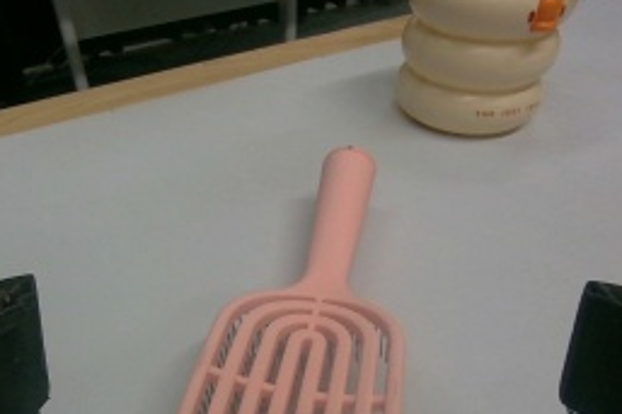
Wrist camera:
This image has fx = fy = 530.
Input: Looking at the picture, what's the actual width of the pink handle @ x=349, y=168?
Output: 22 millimeters wide.
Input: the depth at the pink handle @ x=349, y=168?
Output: I'd estimate 283 millimeters.
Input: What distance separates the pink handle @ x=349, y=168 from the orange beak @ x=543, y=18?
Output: roughly 154 millimeters
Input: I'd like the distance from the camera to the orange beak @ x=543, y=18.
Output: Roughly 308 millimeters from the viewpoint.
